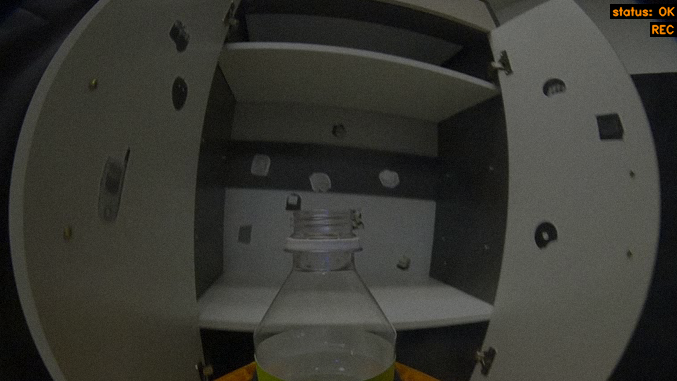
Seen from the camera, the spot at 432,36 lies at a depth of 52.9 cm.
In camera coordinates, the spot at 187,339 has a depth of 26.2 cm.
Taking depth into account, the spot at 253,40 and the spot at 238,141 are 30.4 cm apart.
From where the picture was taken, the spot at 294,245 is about 11.2 cm away.
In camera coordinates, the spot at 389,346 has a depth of 10.1 cm.
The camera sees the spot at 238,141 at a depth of 59.6 cm.
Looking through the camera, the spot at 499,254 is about 41.6 cm away.
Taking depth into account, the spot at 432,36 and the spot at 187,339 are 75.6 cm apart.
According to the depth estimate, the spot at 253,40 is 60.1 cm from the camera.
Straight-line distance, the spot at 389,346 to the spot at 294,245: 6.3 cm.
